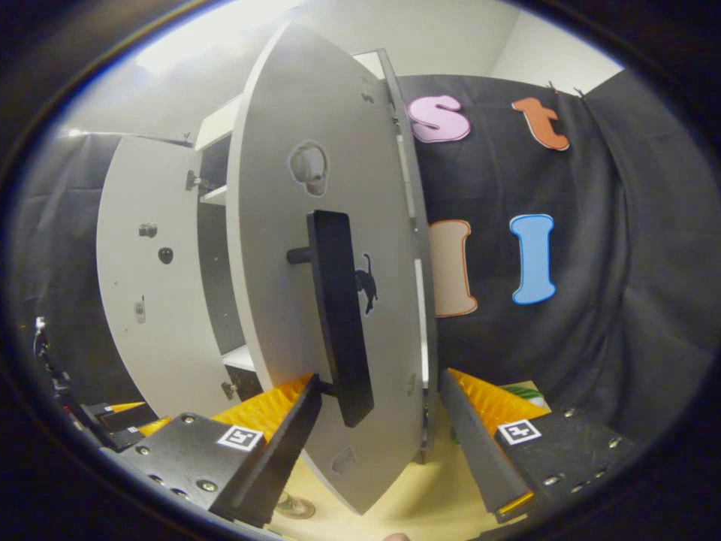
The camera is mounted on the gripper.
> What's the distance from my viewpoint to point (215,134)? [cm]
41.6 cm
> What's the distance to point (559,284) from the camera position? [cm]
49.6 cm
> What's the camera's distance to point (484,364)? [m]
0.588 m
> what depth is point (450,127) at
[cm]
56.3 cm
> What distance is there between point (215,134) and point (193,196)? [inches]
7.3 in
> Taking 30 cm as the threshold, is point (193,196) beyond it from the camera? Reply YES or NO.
YES
